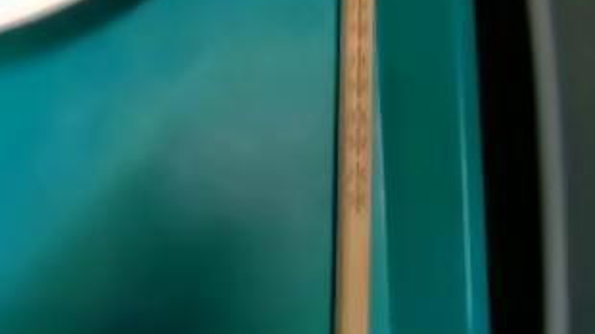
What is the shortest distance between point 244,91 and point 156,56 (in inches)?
0.87

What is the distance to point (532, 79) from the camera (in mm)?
131

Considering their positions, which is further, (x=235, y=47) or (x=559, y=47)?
(x=235, y=47)

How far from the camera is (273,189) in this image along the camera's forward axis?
14.3 centimetres

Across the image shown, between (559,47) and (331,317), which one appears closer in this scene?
(559,47)

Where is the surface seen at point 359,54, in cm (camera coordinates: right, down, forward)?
(1.3, -2.5, 14.7)

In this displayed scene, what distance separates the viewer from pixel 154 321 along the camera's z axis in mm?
136

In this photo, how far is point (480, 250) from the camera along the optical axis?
0.448 feet

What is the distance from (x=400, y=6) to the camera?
15.0cm

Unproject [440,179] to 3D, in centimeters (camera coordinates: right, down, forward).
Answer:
(3.0, 0.3, 14.1)

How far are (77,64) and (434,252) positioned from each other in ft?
0.298

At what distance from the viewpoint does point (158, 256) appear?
0.138m

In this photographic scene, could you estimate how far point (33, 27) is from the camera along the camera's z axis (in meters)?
0.140

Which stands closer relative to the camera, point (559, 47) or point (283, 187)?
point (559, 47)

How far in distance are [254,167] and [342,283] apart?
3.3 cm

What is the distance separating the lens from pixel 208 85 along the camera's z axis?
0.144 m

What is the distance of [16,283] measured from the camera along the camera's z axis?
5.19 inches

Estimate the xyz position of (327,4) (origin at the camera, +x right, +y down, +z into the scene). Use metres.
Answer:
(0.006, -0.037, 0.151)

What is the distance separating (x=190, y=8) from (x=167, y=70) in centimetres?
1.5

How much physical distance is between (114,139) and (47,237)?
0.027 metres
